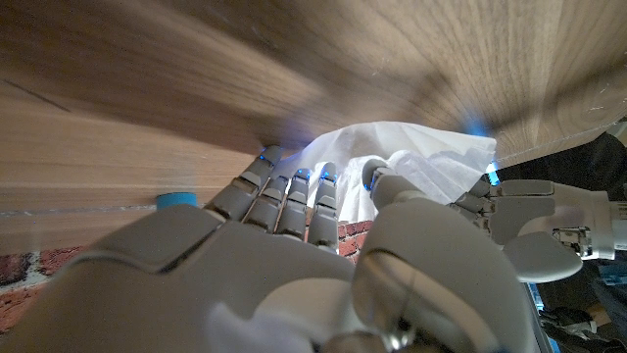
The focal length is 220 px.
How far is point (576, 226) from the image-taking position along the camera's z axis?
0.234 meters

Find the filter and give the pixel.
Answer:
[441,158]

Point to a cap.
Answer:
(177, 200)
